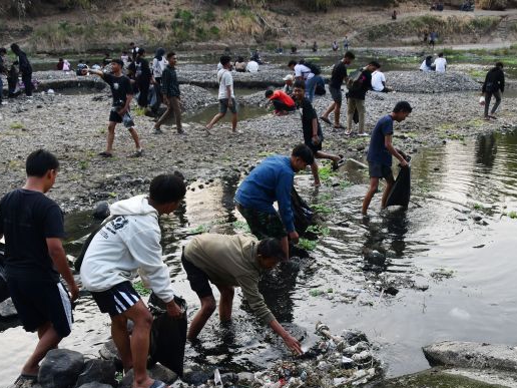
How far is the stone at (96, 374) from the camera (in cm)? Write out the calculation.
Edges: (76, 382), (116, 382)
Physical span ≈ 35.6 cm
Apparent span = 116 - 76 = 40 px
Focal length ≈ 570 px
Distance = focal length · physical span / apparent span = 570 · 35.6 / 40 = 507.3 cm
